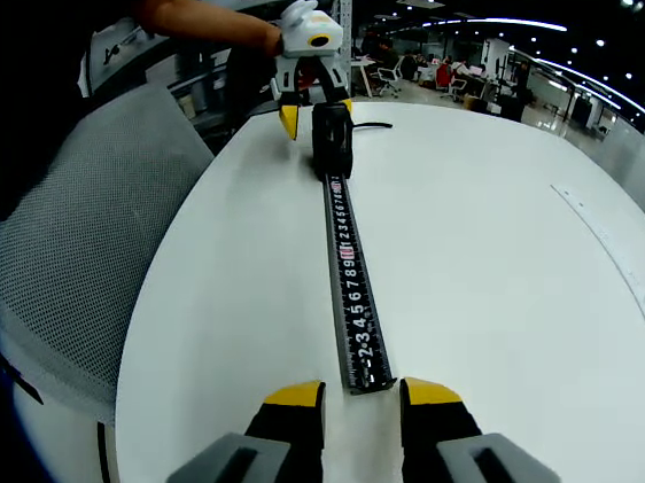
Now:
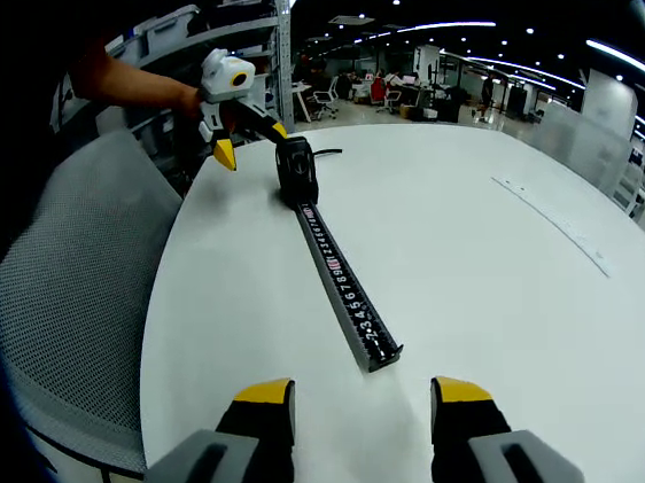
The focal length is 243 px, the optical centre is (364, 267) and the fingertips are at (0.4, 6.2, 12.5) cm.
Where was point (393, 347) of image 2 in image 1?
[386, 376]
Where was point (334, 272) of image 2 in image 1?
[344, 262]
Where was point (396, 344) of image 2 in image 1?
[391, 374]
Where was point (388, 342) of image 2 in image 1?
[382, 367]
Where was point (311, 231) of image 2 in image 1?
[332, 208]
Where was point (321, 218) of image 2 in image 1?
[348, 195]
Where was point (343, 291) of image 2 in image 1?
[348, 289]
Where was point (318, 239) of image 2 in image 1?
[338, 219]
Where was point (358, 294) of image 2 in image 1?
[365, 296]
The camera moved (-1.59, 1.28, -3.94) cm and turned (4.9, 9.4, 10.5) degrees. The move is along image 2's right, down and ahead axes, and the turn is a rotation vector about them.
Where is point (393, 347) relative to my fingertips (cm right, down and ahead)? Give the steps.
Match in image 1: (386, 376)
Lens distortion: small
With the camera's turn undone = (386, 376) rotated by (-4.9, -9.4, -10.5) degrees = (368, 398)
Shift in y = 398 - 347 = 51 px
Pixels from centre = 398 - 267 = 131 px
Depth = (focal length · move down - pixels from centre · move ahead) / shift = (243 · 1.28 - 131 · (-3.94)) / 51 = (311.04 - (-516.14)) / 51 = 827.18 / 51 = 16.2 cm
Right of the camera ≈ 2.0 cm
Down from the camera ≈ 5.6 cm
From the fingertips = (right, down, depth) - fingertips = (2.0, 5.6, 16.2) - (0.4, 6.2, 12.5) = (1.6, -0.6, 3.7) cm
Between the fingers? no
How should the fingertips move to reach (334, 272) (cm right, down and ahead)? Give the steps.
Match in image 1: (344, 262)
Lens distortion: small
With the camera's turn undone = (344, 262) rotated by (-4.9, -9.4, -10.5) degrees = (304, 290)
Shift in x = 304 - 334 = -30 px
Pixels from centre = 304 - 364 = -60 px
Depth = (focal length · move right - pixels from centre · move ahead) / shift = (243 · (-1.59) - (-60) · (-3.94)) / (-30) = (-386.37 - 236.4) / (-30) = -622.77 / (-30) = 20.8 cm
Right of the camera = (x - centre x) · depth / focal length = (334 - 364) · 20.8 / 243 = -2.6 cm
Down from the camera = (y - centre y) · depth / focal length = (272 - 267) · 20.8 / 243 = 0.4 cm
From the fingertips = (right, down, depth) - fingertips = (-2.6, 0.4, 20.8) - (0.4, 6.2, 12.5) = (-3.0, -5.8, 8.3) cm
Between the fingers? no
